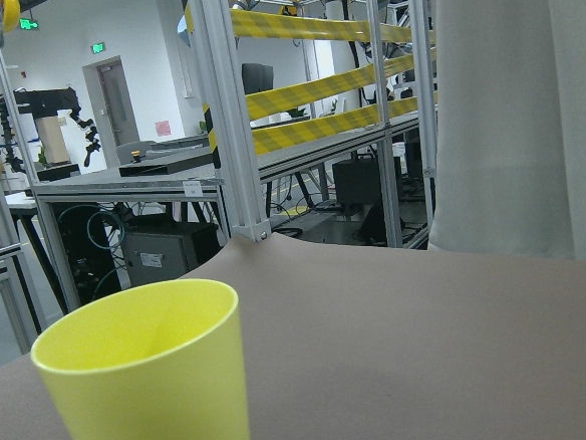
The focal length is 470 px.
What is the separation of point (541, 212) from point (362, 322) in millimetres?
746

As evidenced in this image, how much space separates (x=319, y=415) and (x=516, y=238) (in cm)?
85.8

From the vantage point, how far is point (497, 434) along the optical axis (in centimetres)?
21.7

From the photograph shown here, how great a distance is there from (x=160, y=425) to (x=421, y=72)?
977mm

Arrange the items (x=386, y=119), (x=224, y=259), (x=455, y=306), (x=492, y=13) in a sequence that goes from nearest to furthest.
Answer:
(x=455, y=306) → (x=224, y=259) → (x=492, y=13) → (x=386, y=119)

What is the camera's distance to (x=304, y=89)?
1.818m

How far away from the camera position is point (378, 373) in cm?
27.9

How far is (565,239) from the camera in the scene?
90.5 centimetres

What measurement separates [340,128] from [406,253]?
1647 mm

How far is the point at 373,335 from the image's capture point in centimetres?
32.5

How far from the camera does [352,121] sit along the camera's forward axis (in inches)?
84.45

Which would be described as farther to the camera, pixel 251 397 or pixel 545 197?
pixel 545 197

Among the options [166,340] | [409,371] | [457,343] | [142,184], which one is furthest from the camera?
[142,184]

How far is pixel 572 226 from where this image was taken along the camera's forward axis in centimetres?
83.0

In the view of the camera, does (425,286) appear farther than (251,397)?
Yes

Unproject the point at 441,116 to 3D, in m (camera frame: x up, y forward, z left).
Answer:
(0.220, 0.985, -0.313)

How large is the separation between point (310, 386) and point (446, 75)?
2.753ft

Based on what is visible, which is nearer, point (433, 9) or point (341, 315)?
point (341, 315)

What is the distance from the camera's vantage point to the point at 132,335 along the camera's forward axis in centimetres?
21.2

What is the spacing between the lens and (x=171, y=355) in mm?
156

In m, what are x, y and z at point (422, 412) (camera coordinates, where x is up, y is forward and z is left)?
(-0.100, 0.240, -0.067)

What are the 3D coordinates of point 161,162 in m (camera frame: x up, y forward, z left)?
(0.233, 1.893, 0.534)

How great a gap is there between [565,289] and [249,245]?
0.321 metres
